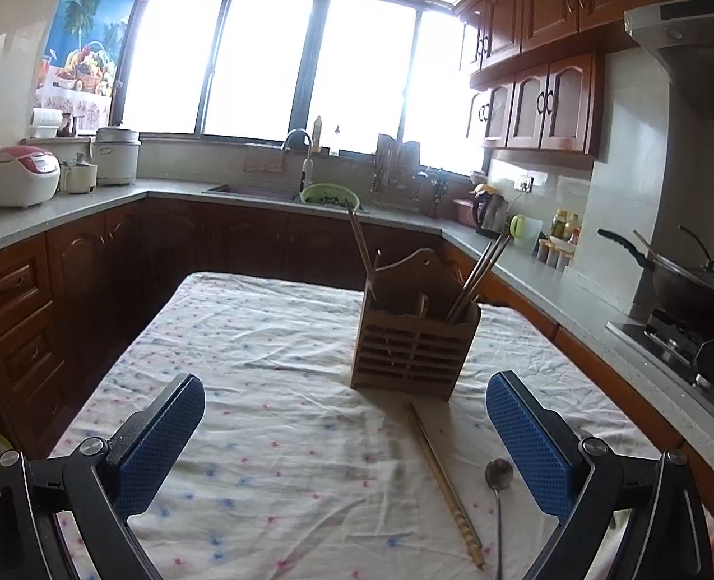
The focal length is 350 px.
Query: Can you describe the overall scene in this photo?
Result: This is a kitchen with reddish-brown cabinets, pale countertops and bright windows along the back. In the middle is a surface covered by a patterned white cloth, with a wooden holder and some utensils on it. Two blue-padded gripper fingers reach in from the bottom corners.
Query: Compared with point (x=588, y=61), is the table near (x=258, y=356) closer to the camera? Write 1 for yes and 0 for no.
Result: 1
Query: What's farther from the viewpoint: the slatted wooden utensil holder near (x=412, y=353) or the metal spoon near (x=497, y=510)?
Result: The slatted wooden utensil holder.
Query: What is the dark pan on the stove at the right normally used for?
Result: It is normally used for cooking food, such as stir-frying.
Query: Give me the range from the camera to point (x=219, y=407). Use centimetres.
Result: About 35.4 cm.
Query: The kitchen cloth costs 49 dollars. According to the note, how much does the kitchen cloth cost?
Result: 49 dollars
Query: Next, the distance between the table near (x=258, y=356) and point (x=588, y=61). Use centimetres.
Result: About 141.2 cm.
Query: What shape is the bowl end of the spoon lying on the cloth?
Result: It is a rounded oval.
